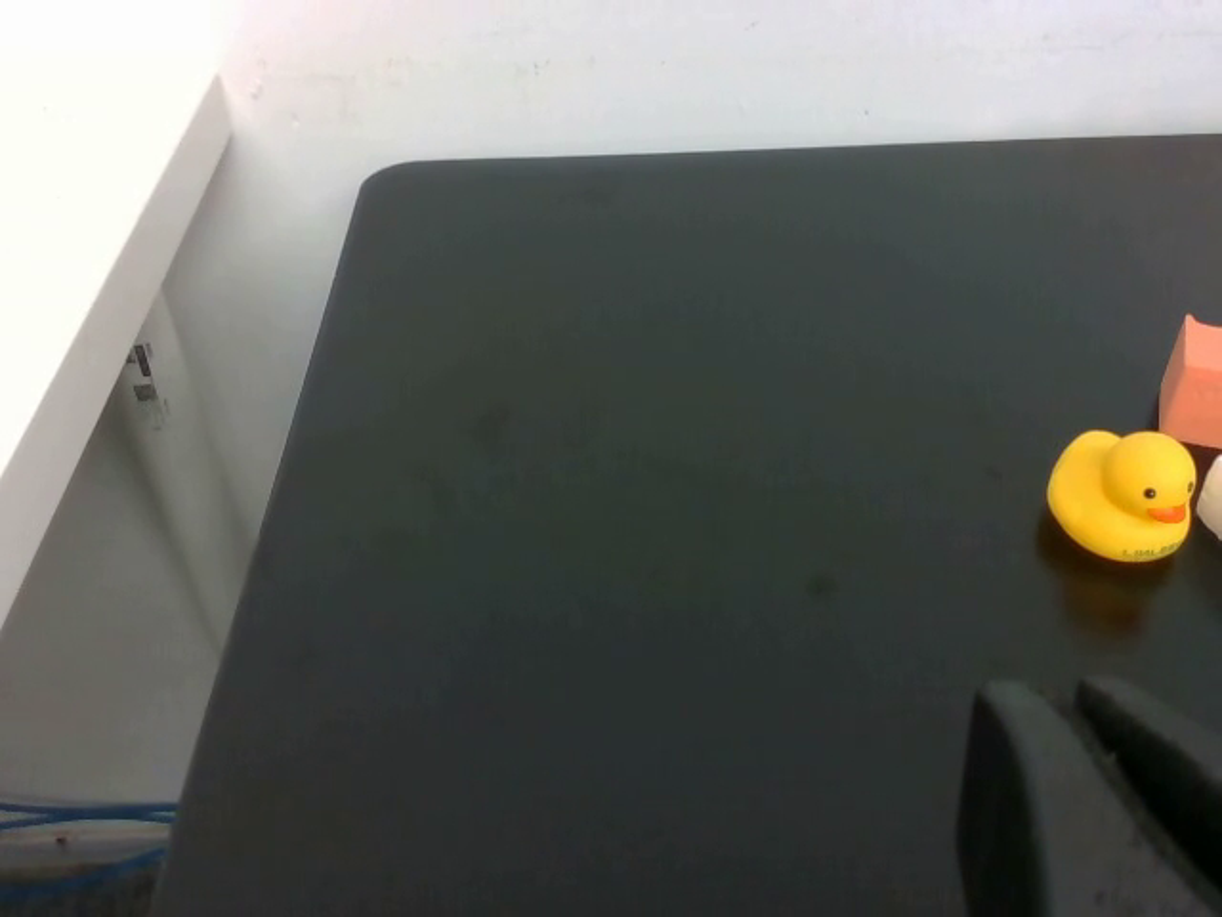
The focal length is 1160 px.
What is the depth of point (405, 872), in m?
0.34
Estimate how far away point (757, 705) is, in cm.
38.5
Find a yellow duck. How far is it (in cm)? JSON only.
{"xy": [1117, 488], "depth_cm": 42.4}
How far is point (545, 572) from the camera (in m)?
0.43
